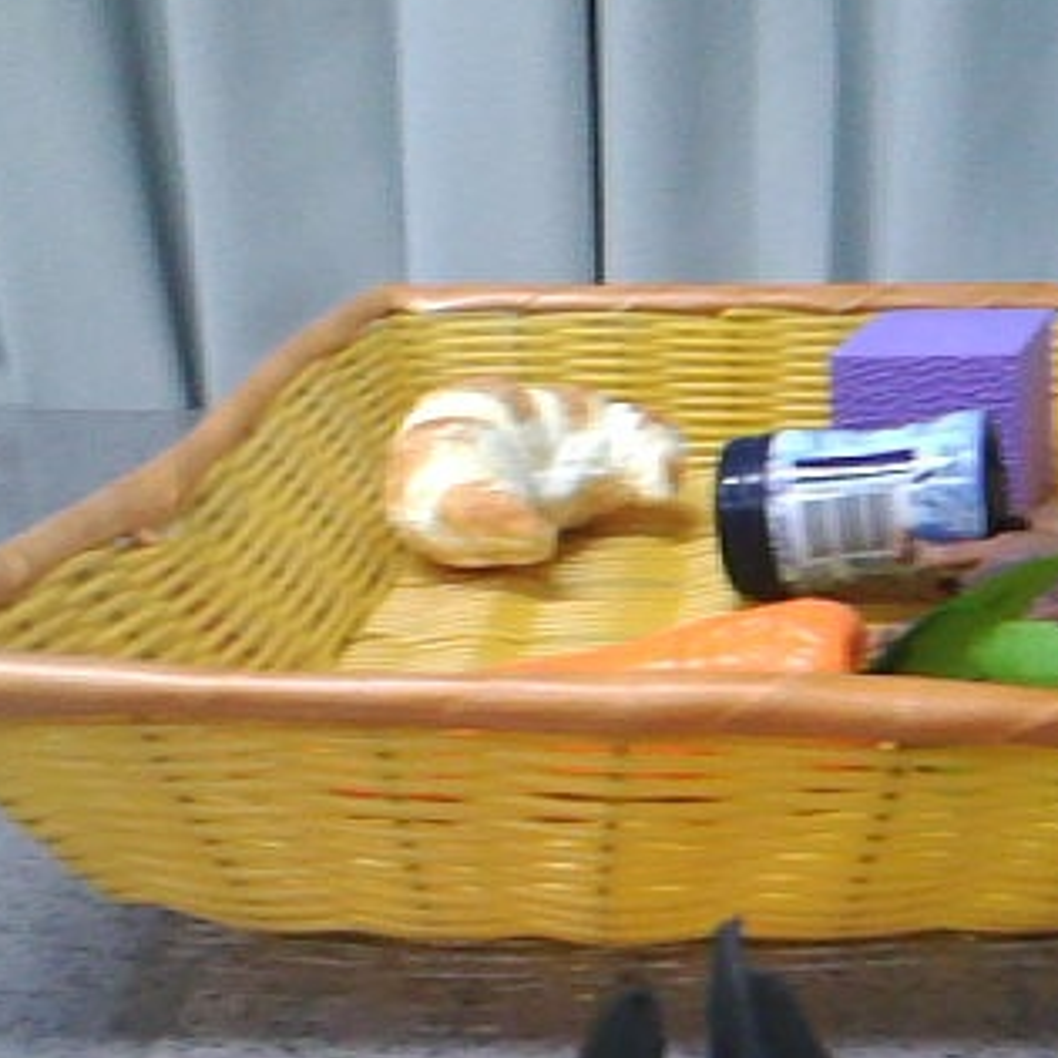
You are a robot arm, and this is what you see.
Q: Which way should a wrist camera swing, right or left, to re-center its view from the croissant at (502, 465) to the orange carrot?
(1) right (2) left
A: (1) right
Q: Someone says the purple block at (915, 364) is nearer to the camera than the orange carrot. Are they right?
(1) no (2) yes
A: (1) no
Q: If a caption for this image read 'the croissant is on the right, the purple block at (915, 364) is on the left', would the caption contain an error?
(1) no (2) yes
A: (2) yes
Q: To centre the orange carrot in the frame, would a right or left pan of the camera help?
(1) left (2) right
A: (2) right
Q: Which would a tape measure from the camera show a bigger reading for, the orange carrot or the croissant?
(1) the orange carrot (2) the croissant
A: (2) the croissant
